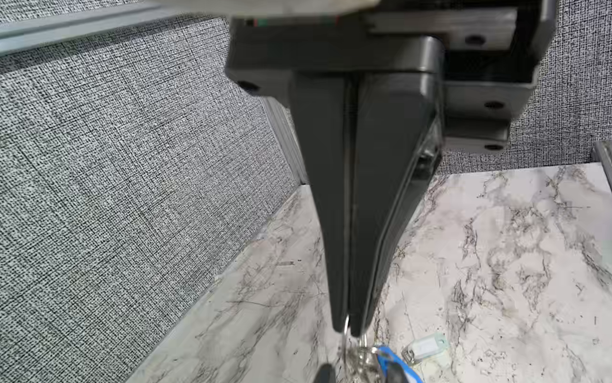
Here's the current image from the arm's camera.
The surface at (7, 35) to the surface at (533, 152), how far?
90.0 centimetres
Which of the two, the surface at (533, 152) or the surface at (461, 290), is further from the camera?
The surface at (533, 152)
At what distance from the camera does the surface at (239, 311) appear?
58.5 centimetres
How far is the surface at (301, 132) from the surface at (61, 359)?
62.6 centimetres
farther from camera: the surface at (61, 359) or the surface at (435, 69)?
The surface at (61, 359)
